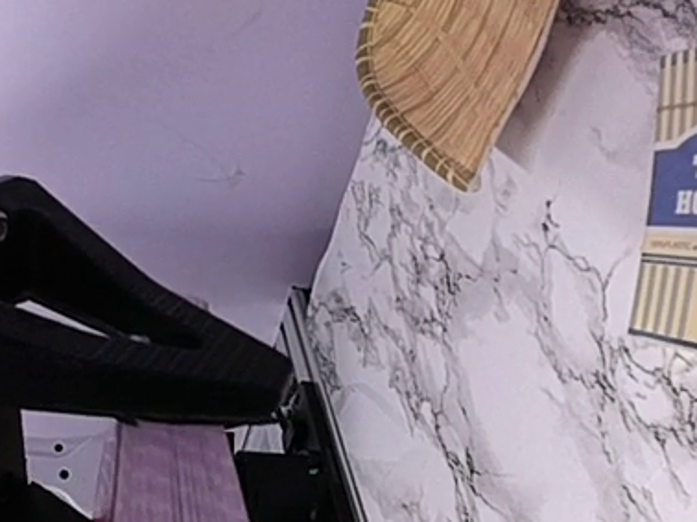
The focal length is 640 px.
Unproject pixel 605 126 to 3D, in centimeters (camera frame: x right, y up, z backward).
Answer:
(10.2, 5.4, -23.6)

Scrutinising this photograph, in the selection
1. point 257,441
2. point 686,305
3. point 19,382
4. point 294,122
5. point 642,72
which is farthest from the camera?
point 257,441

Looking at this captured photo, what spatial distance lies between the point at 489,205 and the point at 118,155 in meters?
0.335

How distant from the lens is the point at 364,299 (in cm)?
44.6

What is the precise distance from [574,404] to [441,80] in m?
0.198

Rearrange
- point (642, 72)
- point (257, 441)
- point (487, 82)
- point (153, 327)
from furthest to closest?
point (257, 441), point (487, 82), point (642, 72), point (153, 327)

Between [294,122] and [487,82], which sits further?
[294,122]

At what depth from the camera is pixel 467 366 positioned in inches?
11.99

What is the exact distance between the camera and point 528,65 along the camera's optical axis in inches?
9.79

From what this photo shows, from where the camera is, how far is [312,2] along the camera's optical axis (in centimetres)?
48.3

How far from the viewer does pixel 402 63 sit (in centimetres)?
39.2

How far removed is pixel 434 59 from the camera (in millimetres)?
367

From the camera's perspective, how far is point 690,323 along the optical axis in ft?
0.529

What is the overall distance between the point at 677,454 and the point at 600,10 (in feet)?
0.584

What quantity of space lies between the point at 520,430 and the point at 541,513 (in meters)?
0.038

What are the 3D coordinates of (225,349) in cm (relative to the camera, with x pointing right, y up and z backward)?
(-2.0, -1.4, -10.0)

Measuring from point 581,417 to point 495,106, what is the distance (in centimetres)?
13.4

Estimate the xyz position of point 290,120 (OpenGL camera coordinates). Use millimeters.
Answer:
(-48, 119, -532)

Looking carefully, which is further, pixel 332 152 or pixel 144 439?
pixel 332 152

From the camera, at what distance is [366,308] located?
1.439 feet

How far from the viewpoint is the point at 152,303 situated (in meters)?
0.107

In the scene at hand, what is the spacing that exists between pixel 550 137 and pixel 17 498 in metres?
0.248

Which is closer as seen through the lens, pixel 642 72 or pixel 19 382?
pixel 19 382
